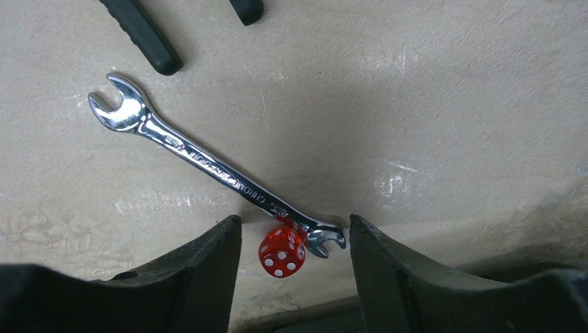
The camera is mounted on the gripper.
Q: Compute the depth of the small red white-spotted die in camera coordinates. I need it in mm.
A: The depth is 142 millimetres.
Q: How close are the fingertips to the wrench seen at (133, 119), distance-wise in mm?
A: I estimate 88 millimetres.
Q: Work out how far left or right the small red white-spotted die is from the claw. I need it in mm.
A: Best guess: 6 millimetres to the left.
